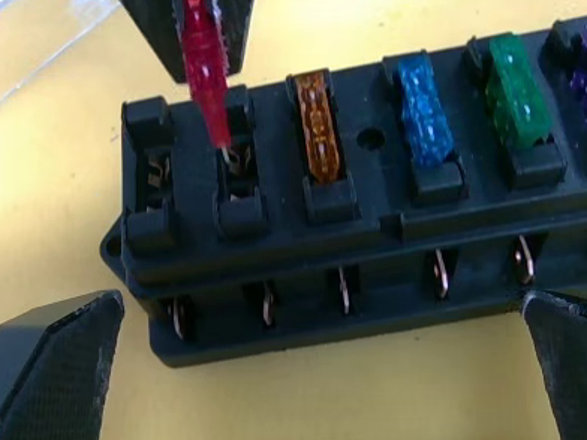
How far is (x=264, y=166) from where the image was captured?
107mm

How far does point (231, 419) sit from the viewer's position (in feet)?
0.363

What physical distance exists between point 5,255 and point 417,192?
96mm

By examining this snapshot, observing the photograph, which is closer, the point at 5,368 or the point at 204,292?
the point at 5,368

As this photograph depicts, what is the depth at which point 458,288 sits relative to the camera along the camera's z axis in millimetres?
111

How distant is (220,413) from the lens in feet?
0.366

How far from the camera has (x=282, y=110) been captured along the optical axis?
11.3 centimetres

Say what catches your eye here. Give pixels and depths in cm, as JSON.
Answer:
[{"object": "black fuse box", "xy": [385, 228], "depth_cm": 10.2}, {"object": "red fuse", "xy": [205, 75], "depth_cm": 9.5}]

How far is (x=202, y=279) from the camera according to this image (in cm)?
10.2

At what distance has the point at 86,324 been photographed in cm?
8.5

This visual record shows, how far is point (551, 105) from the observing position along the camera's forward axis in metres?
0.108

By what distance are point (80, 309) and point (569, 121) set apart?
88 millimetres

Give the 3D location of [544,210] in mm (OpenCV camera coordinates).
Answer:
(42, -2, 102)

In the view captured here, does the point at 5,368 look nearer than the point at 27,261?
Yes

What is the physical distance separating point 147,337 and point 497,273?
0.071 m

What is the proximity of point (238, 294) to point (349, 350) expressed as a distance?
25 mm

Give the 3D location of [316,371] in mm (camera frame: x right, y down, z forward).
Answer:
(4, 30, 114)
